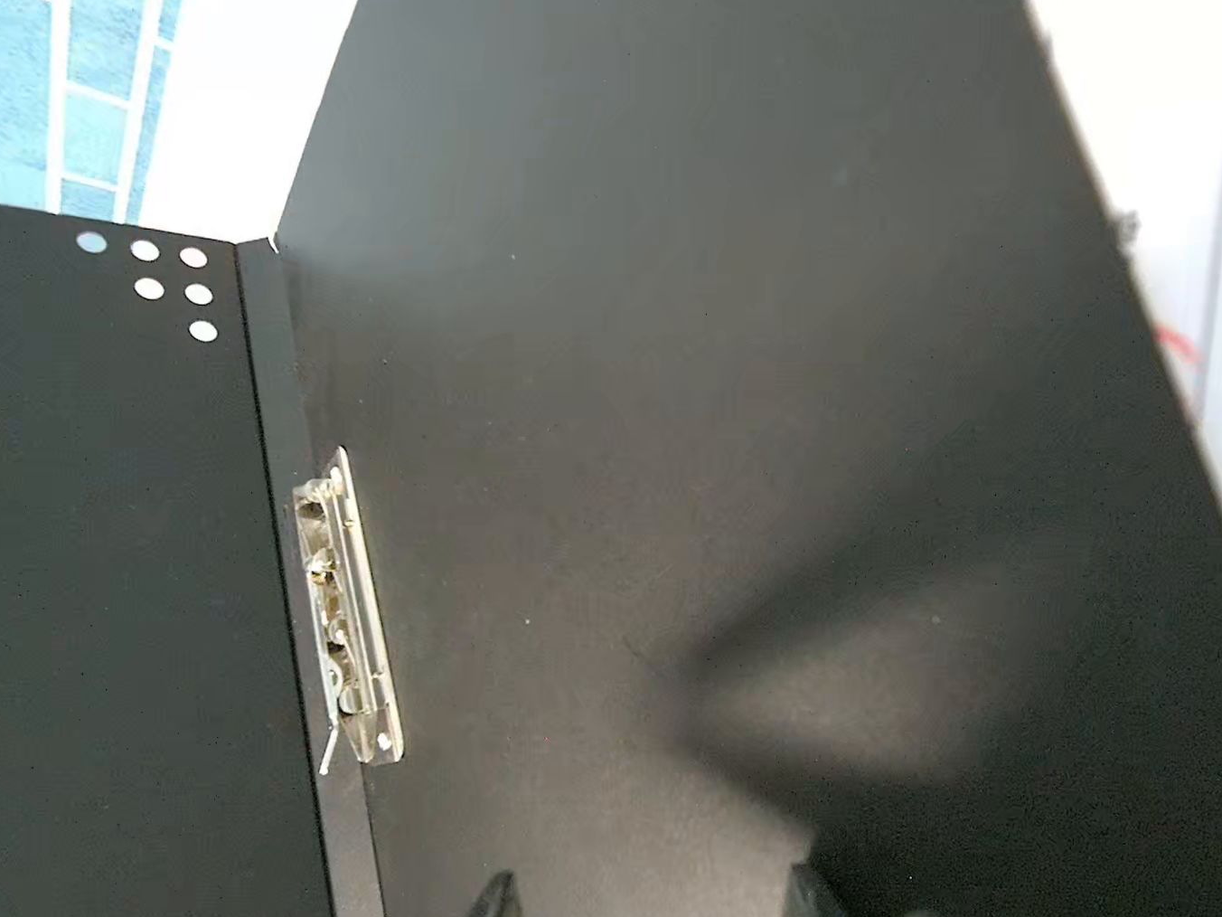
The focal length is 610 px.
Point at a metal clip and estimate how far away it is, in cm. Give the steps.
Position in the image: (325, 510)
Endpoints: (332, 460), (362, 762)
Size in pixels = sqrt((362 - 332)^2 + (762 - 460)^2) = 303 px
Physical size ≈ 9.9 cm
Depth = focal length * physical size / size in pixels = 610 * 9.9 / 303 = 19.9 cm
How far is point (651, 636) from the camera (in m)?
0.112
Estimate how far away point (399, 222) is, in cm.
17.2
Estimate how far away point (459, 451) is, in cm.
15.4
